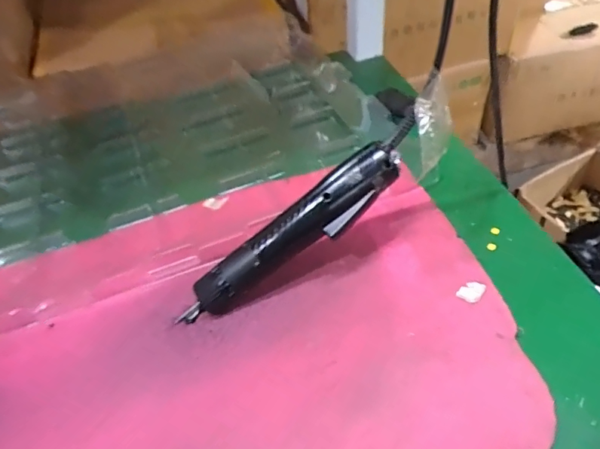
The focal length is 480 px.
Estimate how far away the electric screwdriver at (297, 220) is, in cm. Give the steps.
Opposite edges: (175, 322), (409, 129)
Actual span across the line of sight ≈ 25.3 cm
Apparent span = √((409 − 175)² + (322 − 129)²) = 303 px
Distance from the camera = focal length × actual span ÷ apparent span = 480 × 25.3 ÷ 303 = 40.1 cm
